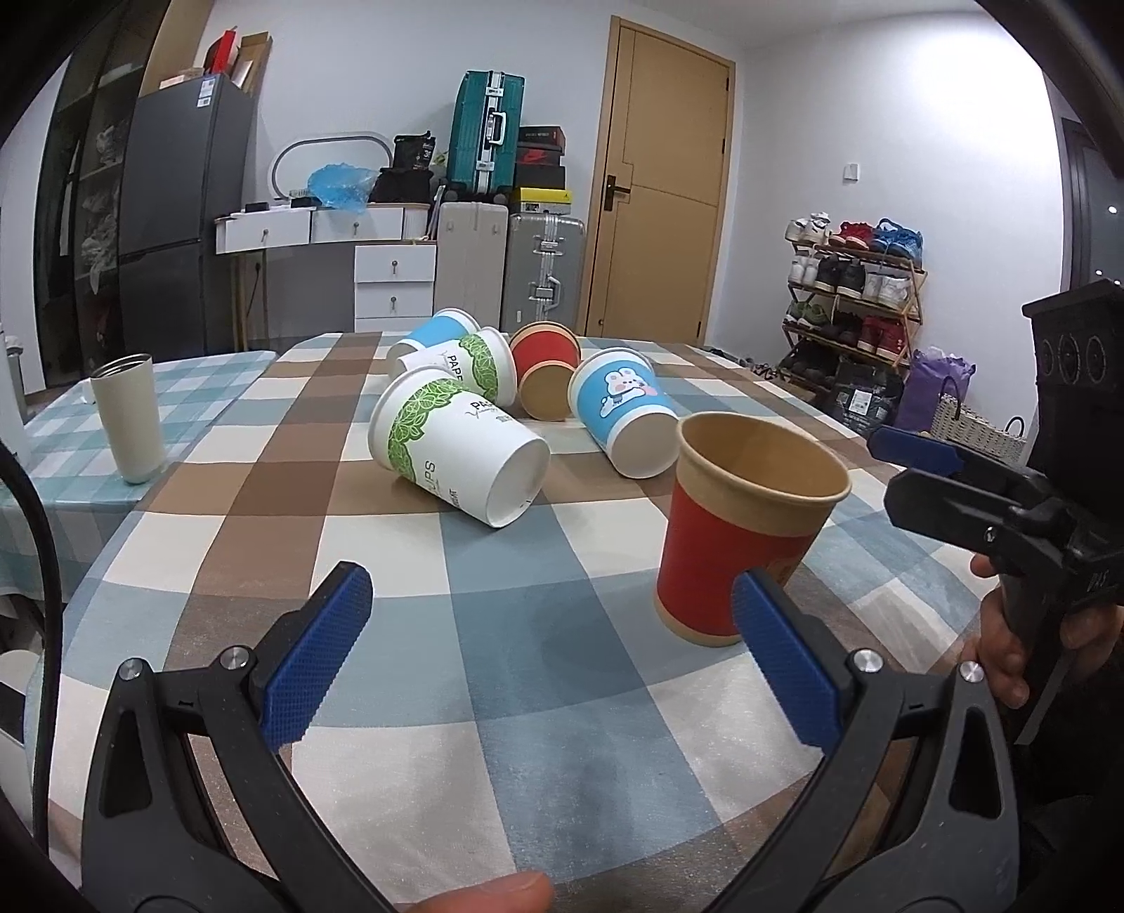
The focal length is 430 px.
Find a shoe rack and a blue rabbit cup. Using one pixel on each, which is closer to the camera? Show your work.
Shoe rack: pixel (851, 296), depth ~ 146.8 cm
Blue rabbit cup: pixel (626, 415), depth ~ 28.8 cm
Compare the depths: 28.8 < 146.8
Answer: blue rabbit cup
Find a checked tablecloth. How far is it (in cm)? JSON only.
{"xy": [492, 633], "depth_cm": 17.1}
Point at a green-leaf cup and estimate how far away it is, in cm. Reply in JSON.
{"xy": [457, 450], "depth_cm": 21.8}
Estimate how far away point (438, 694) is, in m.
0.14
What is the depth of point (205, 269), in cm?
133.6
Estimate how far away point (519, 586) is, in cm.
19.9
